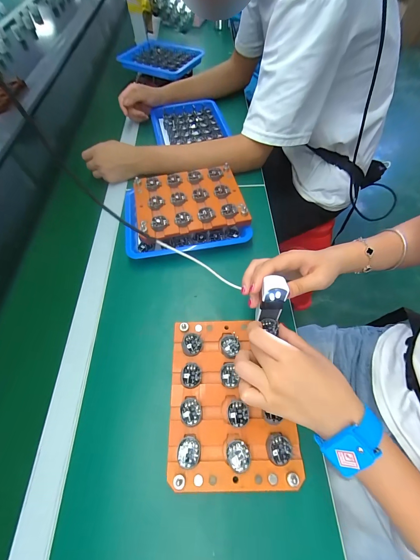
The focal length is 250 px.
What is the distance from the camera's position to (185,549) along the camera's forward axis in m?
0.277

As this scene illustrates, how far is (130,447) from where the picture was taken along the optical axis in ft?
1.036

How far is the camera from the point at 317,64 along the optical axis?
15.28 inches

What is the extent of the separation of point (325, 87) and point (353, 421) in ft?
1.698

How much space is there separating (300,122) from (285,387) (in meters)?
0.457

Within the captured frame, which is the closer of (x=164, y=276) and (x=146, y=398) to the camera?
(x=146, y=398)

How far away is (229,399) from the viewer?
311 mm

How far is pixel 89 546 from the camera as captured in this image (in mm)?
269

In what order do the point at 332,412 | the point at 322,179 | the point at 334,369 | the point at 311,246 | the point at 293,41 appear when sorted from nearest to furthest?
the point at 332,412 → the point at 334,369 → the point at 293,41 → the point at 322,179 → the point at 311,246

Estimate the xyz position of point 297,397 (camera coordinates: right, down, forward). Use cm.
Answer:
(8.1, 10.9, 23.3)

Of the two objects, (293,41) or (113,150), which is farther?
(113,150)

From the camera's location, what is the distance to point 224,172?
1.543 feet

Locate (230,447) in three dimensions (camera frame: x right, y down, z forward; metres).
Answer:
(0.022, 0.189, 0.283)

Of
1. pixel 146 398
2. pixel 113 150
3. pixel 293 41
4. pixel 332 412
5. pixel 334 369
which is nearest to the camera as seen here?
pixel 332 412

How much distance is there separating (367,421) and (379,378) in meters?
0.162

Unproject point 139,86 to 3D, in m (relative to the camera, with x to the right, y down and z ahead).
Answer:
(-0.167, -0.457, 0.577)

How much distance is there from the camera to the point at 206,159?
506 millimetres

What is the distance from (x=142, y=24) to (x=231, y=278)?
0.904m

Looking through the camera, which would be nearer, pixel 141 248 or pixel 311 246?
pixel 141 248

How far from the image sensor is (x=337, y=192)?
64.2cm

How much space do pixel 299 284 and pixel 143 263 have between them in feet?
0.812

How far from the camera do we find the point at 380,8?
0.402 metres

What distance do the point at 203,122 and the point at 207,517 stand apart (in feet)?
2.468
